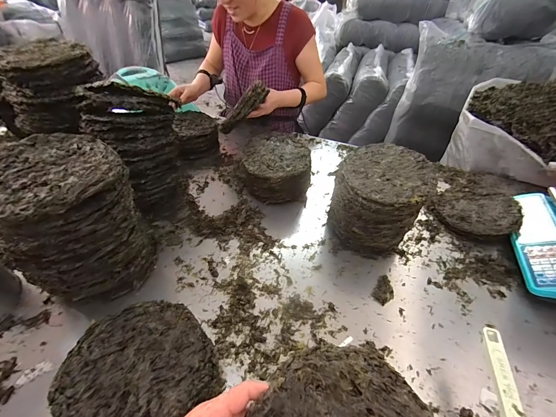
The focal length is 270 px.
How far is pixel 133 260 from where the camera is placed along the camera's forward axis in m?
0.56

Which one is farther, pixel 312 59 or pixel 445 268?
pixel 312 59

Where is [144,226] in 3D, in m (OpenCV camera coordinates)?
(-0.293, 0.040, 0.616)

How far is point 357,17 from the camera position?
2.23 meters

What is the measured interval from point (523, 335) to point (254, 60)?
43.65 inches

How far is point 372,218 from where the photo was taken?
59.0cm

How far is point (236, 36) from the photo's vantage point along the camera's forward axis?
3.316ft

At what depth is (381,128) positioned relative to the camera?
5.933 ft

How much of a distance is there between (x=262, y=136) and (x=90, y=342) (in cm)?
64.3

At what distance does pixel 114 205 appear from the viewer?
46.9cm

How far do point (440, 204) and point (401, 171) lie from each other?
0.28 m

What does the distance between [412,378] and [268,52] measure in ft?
3.42

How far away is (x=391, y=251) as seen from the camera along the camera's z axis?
685 millimetres

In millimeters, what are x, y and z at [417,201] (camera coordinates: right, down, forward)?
(287, -14, 551)

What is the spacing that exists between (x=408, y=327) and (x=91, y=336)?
0.56m

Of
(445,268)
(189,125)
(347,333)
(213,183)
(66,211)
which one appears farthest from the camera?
(189,125)

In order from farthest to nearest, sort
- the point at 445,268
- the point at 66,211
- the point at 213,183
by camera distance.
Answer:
the point at 213,183
the point at 445,268
the point at 66,211

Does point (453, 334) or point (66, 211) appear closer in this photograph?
point (66, 211)

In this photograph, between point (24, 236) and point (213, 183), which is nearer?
point (24, 236)

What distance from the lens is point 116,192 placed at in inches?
18.33

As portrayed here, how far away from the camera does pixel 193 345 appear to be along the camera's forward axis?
428 mm

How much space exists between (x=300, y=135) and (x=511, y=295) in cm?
83.5

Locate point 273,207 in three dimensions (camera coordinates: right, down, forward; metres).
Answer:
(-0.013, -0.003, 0.792)
